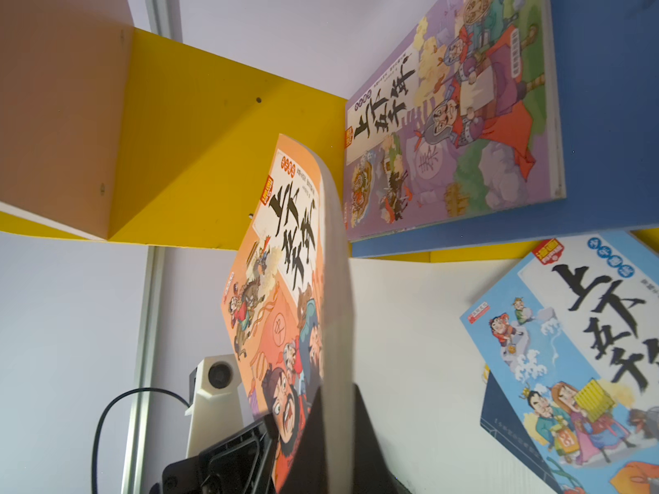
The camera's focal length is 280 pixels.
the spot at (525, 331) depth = 11 inches
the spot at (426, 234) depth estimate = 9 inches
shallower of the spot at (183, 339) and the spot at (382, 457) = the spot at (382, 457)
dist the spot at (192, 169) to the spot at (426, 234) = 10 inches
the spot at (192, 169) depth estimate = 11 inches
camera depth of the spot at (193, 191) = 11 inches
